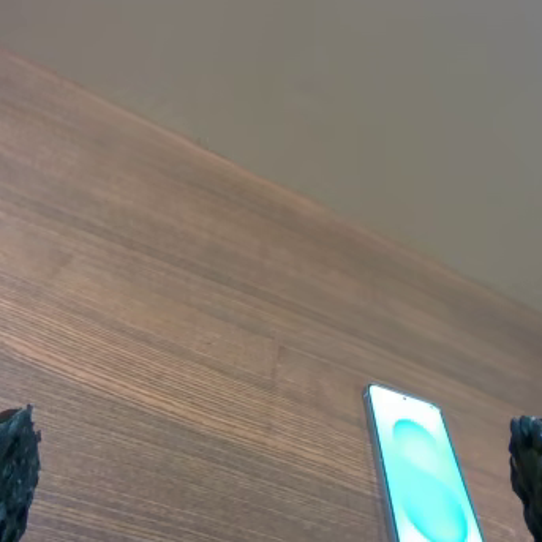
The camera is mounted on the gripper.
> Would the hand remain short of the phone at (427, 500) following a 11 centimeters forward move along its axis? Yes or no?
Yes
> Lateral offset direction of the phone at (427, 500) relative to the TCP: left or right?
right
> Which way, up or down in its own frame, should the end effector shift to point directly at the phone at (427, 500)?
Down
